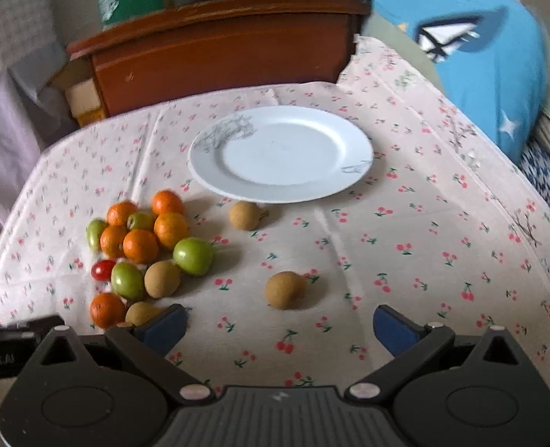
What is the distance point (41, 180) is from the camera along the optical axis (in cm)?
34.6

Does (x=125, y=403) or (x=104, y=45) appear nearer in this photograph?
(x=125, y=403)

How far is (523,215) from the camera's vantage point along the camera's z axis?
192mm

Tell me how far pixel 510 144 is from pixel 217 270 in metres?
0.296

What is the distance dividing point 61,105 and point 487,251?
0.807 m

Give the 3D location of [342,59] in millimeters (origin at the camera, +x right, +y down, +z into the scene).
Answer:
(116, -287, 433)

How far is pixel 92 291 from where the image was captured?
218mm

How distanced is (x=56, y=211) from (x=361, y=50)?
50.5 centimetres

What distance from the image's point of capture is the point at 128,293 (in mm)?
199

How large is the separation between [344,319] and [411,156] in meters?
0.230

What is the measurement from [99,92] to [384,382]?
0.560 meters

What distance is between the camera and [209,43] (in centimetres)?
38.5

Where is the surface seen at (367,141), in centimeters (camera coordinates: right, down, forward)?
(10.7, -9.7, 31.7)

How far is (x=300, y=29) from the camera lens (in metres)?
0.385

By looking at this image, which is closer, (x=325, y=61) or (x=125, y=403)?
(x=125, y=403)

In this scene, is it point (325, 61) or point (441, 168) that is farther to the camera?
point (325, 61)

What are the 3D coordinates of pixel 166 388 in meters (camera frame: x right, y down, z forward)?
(-0.025, 0.038, 0.055)

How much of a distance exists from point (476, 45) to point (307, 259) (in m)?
0.259

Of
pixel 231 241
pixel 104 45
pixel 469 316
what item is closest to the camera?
pixel 469 316

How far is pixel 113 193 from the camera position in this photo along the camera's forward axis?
307 millimetres

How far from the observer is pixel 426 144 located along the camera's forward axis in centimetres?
29.5

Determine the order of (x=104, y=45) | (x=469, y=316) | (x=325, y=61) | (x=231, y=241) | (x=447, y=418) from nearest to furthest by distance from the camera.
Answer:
1. (x=447, y=418)
2. (x=469, y=316)
3. (x=231, y=241)
4. (x=104, y=45)
5. (x=325, y=61)

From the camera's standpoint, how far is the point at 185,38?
369 millimetres
